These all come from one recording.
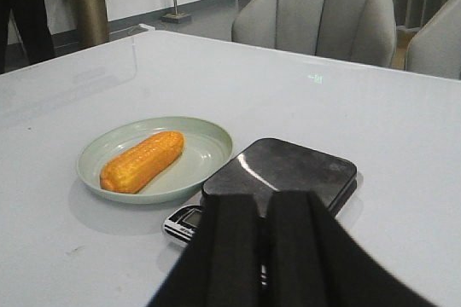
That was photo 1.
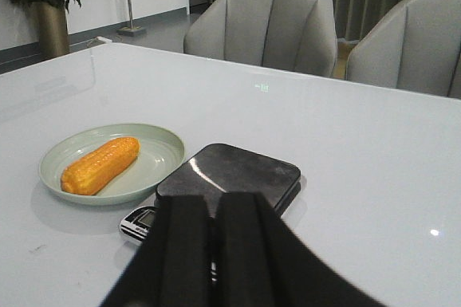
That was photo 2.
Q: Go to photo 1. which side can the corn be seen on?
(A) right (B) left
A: B
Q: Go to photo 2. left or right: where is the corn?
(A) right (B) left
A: B
